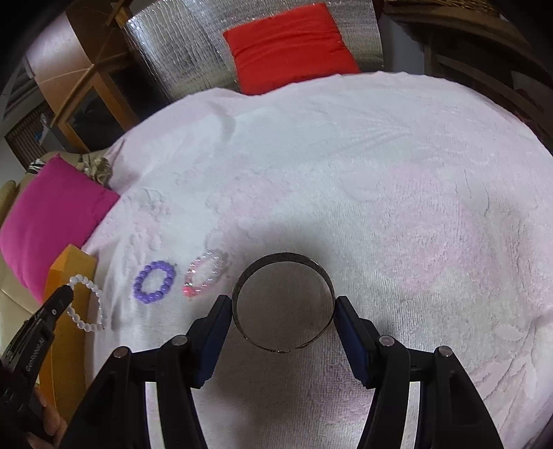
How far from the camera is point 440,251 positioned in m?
0.124

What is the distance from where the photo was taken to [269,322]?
138 millimetres

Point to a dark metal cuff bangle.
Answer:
(283, 307)

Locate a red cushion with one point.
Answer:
[290,45]

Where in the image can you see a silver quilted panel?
(179,52)

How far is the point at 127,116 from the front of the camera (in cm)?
58.8

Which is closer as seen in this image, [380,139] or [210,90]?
[380,139]

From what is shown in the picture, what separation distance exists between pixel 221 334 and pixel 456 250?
16.8 cm

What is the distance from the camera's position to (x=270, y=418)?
104mm

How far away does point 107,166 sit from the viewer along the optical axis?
445 millimetres

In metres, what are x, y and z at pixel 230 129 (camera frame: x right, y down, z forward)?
(-0.093, -0.215, 0.352)

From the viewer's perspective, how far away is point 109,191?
0.421 m

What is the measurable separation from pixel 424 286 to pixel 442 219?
0.202ft

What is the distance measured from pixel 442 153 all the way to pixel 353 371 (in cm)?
22.9

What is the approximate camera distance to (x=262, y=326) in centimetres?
13.8

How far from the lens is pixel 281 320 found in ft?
0.450

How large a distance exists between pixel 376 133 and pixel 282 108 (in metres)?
0.205

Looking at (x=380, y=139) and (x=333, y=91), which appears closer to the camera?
(x=380, y=139)

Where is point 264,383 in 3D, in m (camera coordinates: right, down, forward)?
(-0.010, 0.094, 0.120)

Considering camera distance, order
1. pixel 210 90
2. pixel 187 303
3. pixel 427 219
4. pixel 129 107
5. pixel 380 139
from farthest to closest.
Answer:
pixel 129 107 > pixel 210 90 > pixel 380 139 > pixel 187 303 > pixel 427 219
